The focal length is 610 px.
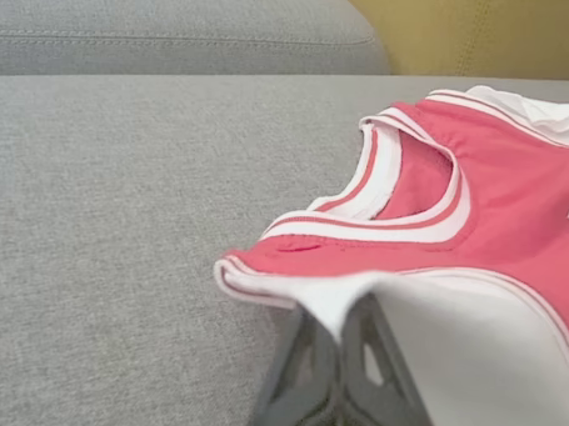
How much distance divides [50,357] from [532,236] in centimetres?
18.5

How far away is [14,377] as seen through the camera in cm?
18.6

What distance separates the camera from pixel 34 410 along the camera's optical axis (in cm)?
17.8

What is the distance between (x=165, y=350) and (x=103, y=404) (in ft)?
0.088

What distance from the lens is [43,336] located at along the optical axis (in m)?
0.200

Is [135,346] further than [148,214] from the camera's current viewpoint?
No

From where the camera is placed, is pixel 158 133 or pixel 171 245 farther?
pixel 158 133

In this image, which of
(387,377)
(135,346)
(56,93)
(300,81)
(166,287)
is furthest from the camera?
(300,81)

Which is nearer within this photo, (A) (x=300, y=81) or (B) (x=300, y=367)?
(B) (x=300, y=367)

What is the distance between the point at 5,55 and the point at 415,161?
0.364 meters

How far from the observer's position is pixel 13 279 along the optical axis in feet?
0.716

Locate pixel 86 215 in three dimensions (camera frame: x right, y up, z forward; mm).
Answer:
(-79, -1, 253)

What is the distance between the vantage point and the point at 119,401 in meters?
0.184

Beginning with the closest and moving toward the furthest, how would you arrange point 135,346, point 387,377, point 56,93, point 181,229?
point 387,377 < point 135,346 < point 181,229 < point 56,93

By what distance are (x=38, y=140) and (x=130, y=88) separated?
8.8cm

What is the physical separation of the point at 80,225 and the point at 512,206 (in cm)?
18.0

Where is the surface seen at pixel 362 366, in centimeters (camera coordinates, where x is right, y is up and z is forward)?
(1.1, -2.1, 8.2)

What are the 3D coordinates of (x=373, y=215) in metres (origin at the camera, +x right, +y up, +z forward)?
(0.039, -0.001, 0.267)

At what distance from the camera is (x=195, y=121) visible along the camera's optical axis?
33.9cm

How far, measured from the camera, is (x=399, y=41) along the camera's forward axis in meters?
0.717

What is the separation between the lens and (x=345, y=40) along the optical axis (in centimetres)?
65.0

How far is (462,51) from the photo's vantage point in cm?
65.2

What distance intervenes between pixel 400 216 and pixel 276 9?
0.427 m
